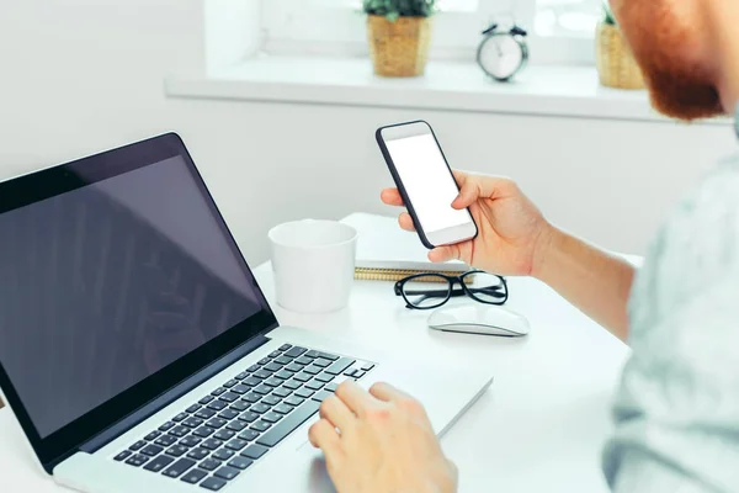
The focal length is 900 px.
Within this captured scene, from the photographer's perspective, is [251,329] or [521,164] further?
[521,164]

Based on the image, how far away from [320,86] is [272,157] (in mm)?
173

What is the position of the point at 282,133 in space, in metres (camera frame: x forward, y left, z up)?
(1.69, 0.16, 0.21)

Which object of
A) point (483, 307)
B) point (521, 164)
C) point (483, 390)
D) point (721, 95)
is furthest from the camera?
point (521, 164)

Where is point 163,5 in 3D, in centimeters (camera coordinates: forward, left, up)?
(166, 38, 44)

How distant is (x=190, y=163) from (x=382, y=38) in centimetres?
85

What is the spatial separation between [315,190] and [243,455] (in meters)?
1.06

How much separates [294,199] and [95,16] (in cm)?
51

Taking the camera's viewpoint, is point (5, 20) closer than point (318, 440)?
No

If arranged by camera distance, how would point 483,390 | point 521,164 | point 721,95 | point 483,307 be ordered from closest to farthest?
point 721,95, point 483,390, point 483,307, point 521,164

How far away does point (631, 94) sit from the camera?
1603mm

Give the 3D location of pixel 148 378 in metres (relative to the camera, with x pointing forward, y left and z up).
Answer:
(0.78, 0.19, -0.11)

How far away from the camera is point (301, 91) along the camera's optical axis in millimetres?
1640

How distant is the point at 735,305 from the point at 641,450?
0.28 ft

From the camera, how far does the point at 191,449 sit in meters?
0.70

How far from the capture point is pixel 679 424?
43cm

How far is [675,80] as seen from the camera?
0.69m

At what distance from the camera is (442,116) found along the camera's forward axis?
1.62m

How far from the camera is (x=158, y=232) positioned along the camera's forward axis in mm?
856

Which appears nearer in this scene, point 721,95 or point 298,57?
point 721,95

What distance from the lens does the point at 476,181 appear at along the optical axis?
3.38 ft

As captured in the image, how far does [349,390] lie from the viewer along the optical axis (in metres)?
0.72

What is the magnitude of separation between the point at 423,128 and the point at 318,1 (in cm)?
93
